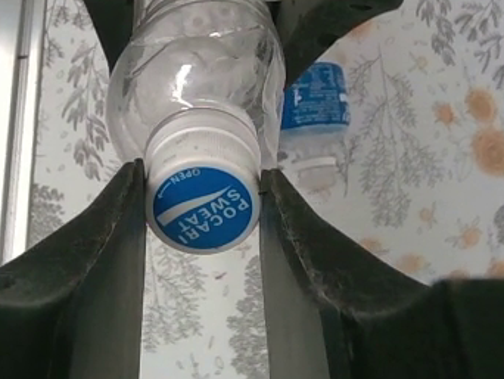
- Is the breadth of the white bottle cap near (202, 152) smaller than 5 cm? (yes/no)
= yes
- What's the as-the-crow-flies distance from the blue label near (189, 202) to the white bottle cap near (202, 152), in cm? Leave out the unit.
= 2.2
